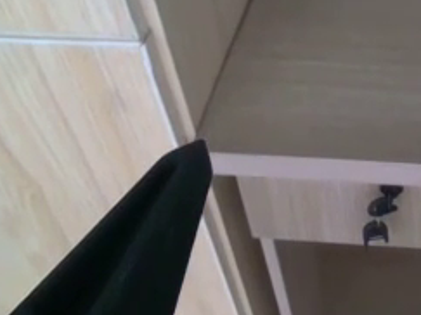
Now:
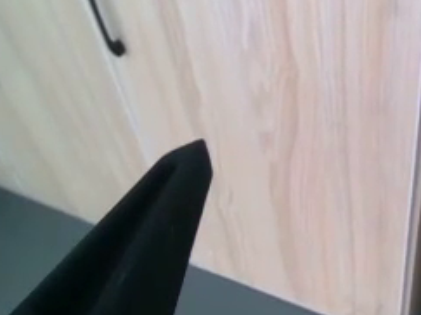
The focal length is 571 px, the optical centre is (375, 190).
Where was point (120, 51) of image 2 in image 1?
out of view
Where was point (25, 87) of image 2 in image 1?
out of view
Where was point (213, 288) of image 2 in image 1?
out of view
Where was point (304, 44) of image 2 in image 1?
[32, 157]
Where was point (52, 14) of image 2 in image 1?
out of view
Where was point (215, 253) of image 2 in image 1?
out of view
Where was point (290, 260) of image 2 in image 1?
out of view
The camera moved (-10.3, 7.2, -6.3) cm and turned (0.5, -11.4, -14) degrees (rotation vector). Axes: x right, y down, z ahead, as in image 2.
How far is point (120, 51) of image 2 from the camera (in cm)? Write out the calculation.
Match in image 1: out of view, so can't triangulate
Depth ≈ 70.1 cm
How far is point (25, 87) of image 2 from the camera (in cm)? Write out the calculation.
Match in image 1: out of view, so can't triangulate
Depth ≈ 87.1 cm
